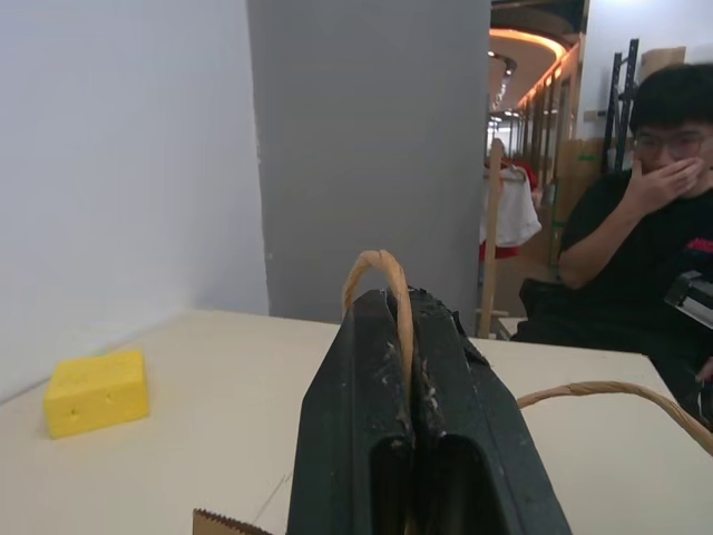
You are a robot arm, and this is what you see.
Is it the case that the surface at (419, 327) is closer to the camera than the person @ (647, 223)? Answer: Yes.
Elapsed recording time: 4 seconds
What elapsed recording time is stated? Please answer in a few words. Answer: 4 seconds
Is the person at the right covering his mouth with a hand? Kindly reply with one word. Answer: Yes
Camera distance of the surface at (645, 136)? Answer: 86.4 cm.
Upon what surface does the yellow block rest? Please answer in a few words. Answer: On the pale tabletop
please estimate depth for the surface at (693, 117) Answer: 82.9 cm.
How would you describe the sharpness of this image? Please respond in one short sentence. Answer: The image is somewhat soft and lacks fine detail.
